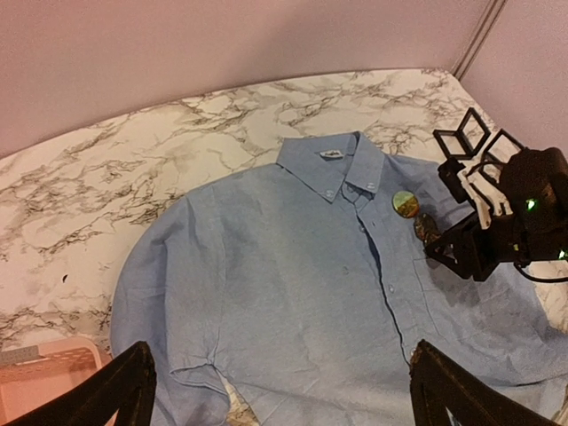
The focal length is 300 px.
Quick check: how far is pixel (272, 324) from pixel (47, 295), in inches? Number only.
11
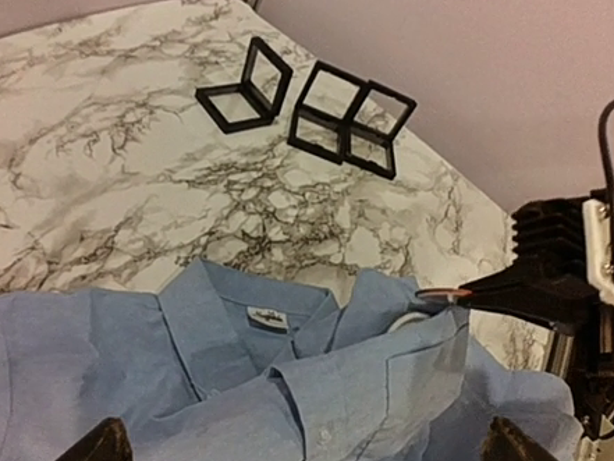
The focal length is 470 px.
Quick check: how far is pixel (515, 25) from pixel (330, 431), in inches? Number only.
23
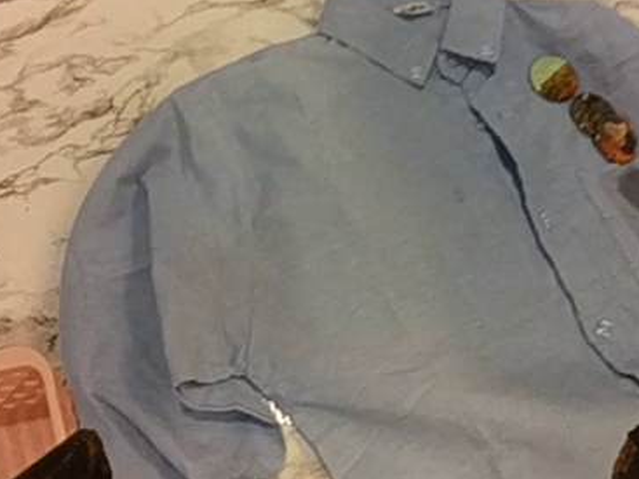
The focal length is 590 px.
Quick check: how far is pixel (235, 335) from pixel (589, 237), in inches? Number only.
10
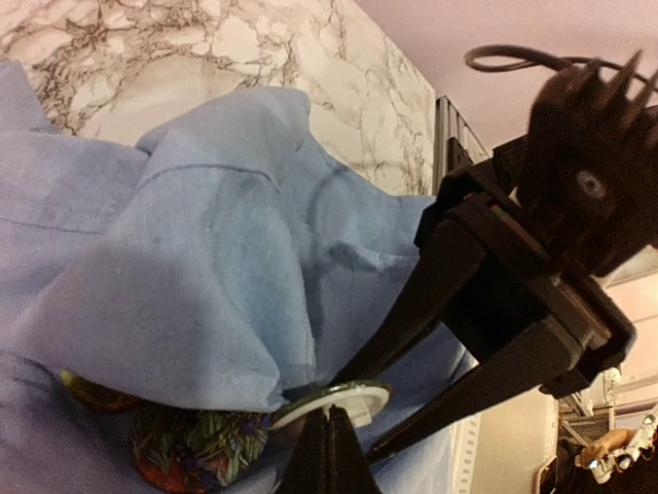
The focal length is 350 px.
Quick check: how far is pixel (505, 25) from pixel (65, 348), in inches? Number only.
24
